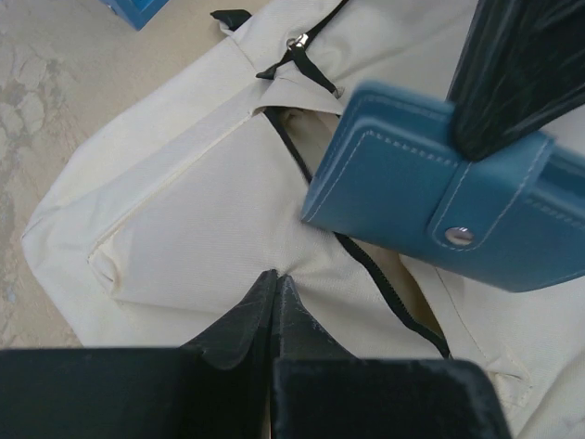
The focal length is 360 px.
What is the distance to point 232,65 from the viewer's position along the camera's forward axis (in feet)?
0.851

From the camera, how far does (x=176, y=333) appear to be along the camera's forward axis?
21.5 centimetres

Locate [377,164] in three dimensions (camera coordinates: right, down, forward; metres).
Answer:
(0.030, -0.019, 0.126)

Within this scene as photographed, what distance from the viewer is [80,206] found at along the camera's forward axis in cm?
24.2

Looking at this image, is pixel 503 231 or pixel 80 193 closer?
pixel 503 231

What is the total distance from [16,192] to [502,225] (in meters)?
0.394

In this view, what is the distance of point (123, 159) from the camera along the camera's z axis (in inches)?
10.14

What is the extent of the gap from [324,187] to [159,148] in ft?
0.498

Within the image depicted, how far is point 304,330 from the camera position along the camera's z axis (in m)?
0.088

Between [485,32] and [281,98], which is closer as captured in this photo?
[485,32]

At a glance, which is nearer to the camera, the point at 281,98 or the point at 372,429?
the point at 372,429

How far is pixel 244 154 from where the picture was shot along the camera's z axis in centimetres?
21.6

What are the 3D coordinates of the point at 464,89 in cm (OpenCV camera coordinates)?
(5.1, -3.8, 10.6)

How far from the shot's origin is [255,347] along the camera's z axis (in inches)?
3.05

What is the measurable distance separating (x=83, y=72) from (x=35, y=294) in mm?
213

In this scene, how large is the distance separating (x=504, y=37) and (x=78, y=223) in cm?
25.0

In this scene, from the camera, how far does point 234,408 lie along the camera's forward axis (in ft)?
0.170
